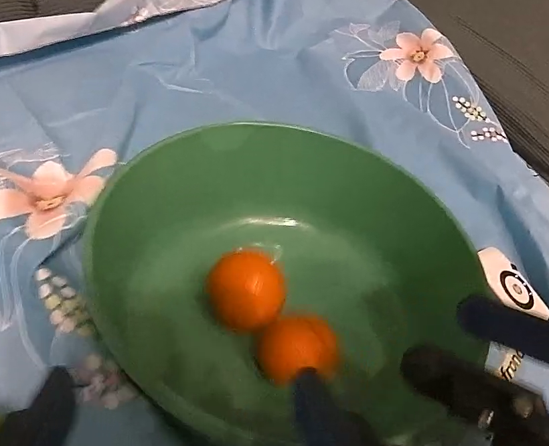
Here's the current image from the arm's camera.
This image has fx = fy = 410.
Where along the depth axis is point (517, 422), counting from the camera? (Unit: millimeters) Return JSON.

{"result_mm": 91}

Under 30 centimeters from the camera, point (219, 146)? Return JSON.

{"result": true}

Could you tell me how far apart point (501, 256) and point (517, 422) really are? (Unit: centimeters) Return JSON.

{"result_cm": 28.2}

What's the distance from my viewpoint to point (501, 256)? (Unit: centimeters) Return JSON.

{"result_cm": 33.5}

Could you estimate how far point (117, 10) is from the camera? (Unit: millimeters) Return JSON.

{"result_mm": 460}

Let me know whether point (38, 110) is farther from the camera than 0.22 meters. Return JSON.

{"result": true}

